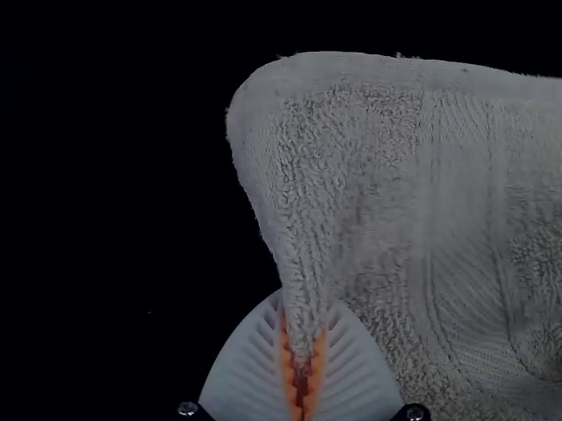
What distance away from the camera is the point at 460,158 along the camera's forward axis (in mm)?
160

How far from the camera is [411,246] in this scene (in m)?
0.155

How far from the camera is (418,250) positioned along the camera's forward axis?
15.5 centimetres
